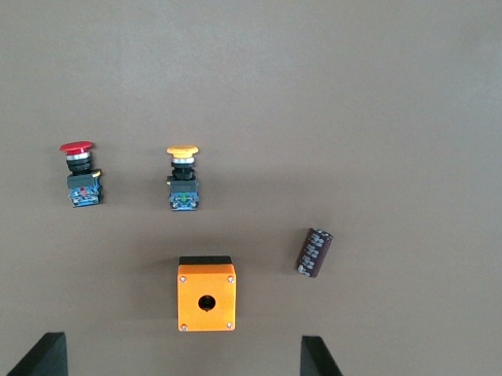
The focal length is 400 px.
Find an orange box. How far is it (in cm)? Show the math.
Location: (205, 276)
Edges: (206, 257), (208, 330)
Size in pixels = √((208 − 206)² + (330 − 257)²) = 73 px
Physical size ≈ 9.3 cm
Depth = focal length × physical size ÷ size in pixels = 400 × 9.3 ÷ 73 = 51.0 cm
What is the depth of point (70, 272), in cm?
54.4
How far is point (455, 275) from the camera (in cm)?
57.7
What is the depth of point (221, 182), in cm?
52.6
